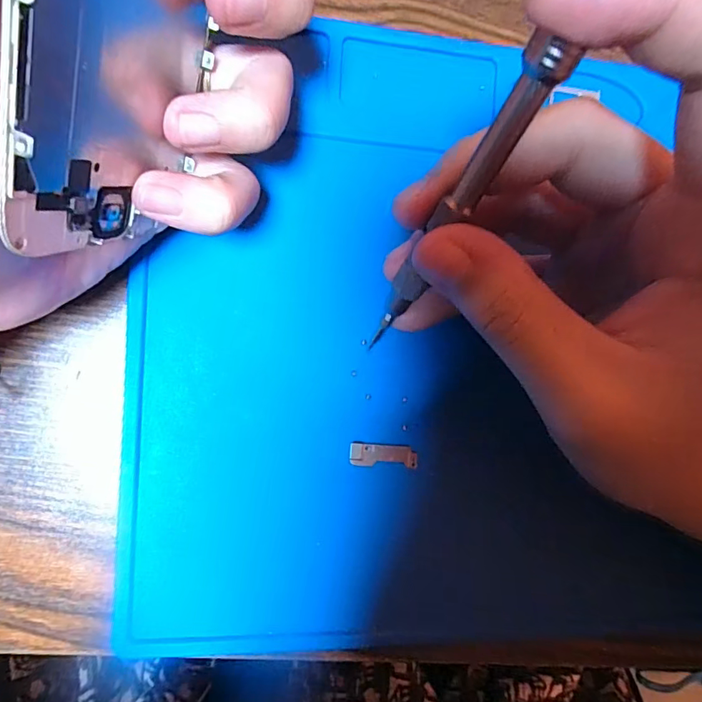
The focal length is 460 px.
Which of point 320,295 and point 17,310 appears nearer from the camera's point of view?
point 17,310

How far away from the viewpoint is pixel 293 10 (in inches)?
4.70

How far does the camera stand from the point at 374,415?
0.174 metres

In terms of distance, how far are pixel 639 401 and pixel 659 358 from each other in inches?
0.47

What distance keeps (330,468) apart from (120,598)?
8.3 centimetres

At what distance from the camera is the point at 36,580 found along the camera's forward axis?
0.521 ft

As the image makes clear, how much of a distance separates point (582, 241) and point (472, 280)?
0.157 feet

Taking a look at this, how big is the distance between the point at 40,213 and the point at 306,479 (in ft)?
0.395

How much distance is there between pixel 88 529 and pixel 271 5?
0.171m

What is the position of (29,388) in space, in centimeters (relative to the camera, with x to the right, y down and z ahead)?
(-10.9, 1.3, 15.8)

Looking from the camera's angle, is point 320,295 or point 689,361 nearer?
point 689,361

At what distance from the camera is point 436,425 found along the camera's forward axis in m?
0.177

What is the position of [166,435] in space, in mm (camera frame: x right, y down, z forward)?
(-65, 30, 164)

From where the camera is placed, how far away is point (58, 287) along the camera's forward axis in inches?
4.91

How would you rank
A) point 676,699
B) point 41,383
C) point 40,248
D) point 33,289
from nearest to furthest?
1. point 40,248
2. point 33,289
3. point 41,383
4. point 676,699

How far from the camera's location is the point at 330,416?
174 mm

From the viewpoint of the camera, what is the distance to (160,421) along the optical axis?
0.163 meters

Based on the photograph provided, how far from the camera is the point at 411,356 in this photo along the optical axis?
173mm

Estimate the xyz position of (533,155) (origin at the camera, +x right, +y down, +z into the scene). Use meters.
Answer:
(0.047, -0.050, 0.120)

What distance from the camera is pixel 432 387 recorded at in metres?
0.175

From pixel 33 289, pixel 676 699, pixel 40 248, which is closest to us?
pixel 40 248

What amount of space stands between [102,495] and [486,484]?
5.51 inches

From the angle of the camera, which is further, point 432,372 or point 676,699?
point 676,699
